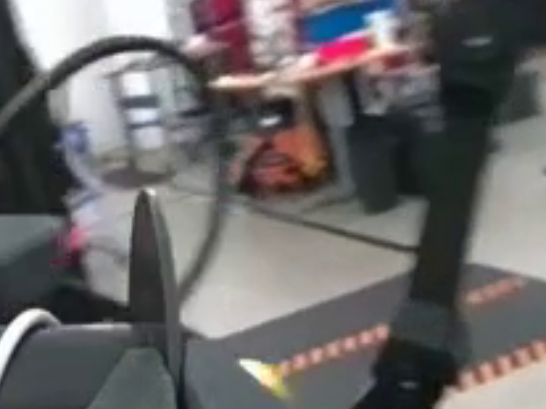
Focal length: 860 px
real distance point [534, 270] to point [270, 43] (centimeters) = 265.2
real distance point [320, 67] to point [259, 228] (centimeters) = 95.2
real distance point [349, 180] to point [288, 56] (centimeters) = 89.9
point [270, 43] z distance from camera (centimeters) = 553.0
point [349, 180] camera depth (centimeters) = 513.6
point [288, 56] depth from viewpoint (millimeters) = 5439
